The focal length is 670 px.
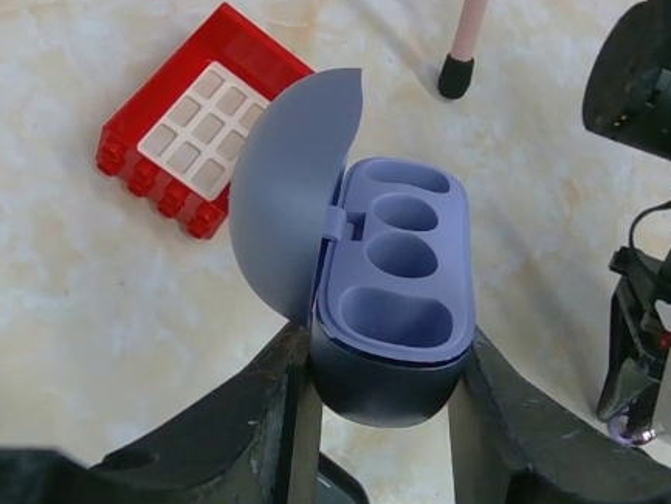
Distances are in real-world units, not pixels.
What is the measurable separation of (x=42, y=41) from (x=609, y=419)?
35.8 centimetres

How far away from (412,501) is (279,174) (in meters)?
0.257

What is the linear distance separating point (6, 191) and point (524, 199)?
0.949 ft

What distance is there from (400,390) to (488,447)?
2.7 centimetres

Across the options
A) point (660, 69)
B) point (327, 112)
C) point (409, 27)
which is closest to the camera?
point (327, 112)

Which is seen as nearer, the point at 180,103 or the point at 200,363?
the point at 200,363

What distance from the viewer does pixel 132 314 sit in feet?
0.992

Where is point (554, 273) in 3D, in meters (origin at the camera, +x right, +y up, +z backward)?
(0.137, -0.014, -0.411)

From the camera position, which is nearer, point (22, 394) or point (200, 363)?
point (22, 394)

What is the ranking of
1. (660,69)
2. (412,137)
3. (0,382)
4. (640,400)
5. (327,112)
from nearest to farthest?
1. (327,112)
2. (660,69)
3. (0,382)
4. (640,400)
5. (412,137)

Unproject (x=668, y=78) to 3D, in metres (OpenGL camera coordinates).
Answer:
(0.129, 0.067, -0.249)

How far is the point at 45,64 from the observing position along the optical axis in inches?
12.77

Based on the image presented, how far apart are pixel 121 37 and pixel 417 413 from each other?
0.295 meters

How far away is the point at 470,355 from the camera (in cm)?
11.4

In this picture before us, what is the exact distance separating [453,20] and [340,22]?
0.089 metres

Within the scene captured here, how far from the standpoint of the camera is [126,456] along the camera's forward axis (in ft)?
0.242

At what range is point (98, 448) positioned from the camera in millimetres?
280

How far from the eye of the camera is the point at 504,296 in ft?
1.275

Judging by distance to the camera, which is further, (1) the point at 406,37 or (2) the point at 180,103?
(1) the point at 406,37

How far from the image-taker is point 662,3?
0.804 feet

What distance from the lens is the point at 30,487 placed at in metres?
0.035

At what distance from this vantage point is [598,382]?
39.6cm

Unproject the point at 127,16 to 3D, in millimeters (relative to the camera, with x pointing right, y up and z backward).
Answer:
(-106, 121, -350)
